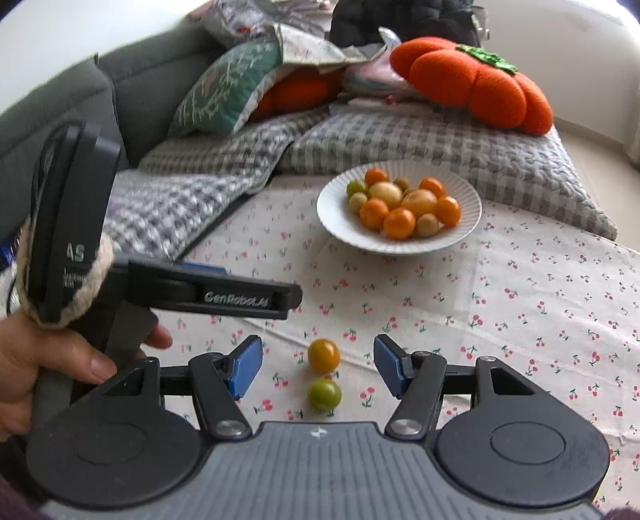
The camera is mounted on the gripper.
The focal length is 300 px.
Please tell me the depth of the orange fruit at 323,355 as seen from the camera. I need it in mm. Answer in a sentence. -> Seen from the camera, the orange fruit at 323,355 lies at a depth of 251 mm.
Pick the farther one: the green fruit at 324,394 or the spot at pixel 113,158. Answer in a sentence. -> As for the green fruit at 324,394 and the spot at pixel 113,158, the farther away is the green fruit at 324,394.
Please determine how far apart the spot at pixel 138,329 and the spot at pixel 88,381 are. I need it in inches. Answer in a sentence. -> Measured in 3D, the distance from the spot at pixel 138,329 to the spot at pixel 88,381 is 1.7 in.
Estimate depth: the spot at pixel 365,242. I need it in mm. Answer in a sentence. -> The spot at pixel 365,242 is at a depth of 328 mm.
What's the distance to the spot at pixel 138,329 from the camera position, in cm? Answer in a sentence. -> The camera sees the spot at pixel 138,329 at a depth of 14.1 cm.
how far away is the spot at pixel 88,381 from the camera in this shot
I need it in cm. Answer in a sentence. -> The estimated depth of the spot at pixel 88,381 from the camera is 10.8 cm.
